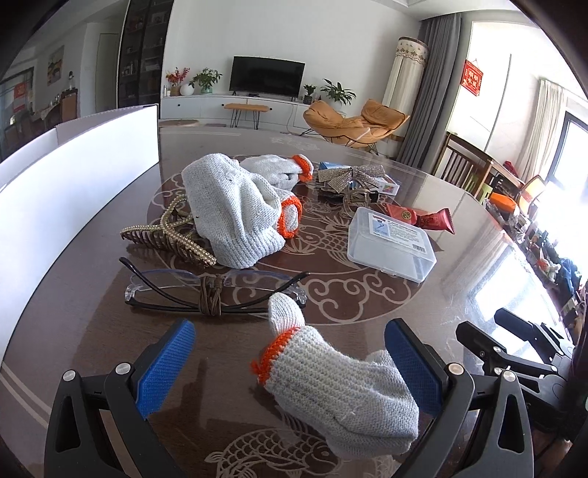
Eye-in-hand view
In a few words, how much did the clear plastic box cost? Can't tell from the photo.
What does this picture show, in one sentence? A robotic gripper is over a dark, glossy table scattered with white knitted gloves, hair accessories, eyeglasses and a clear plastic box, with a living room in the background.
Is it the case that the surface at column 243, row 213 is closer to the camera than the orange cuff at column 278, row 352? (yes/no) no
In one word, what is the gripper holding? Nothing
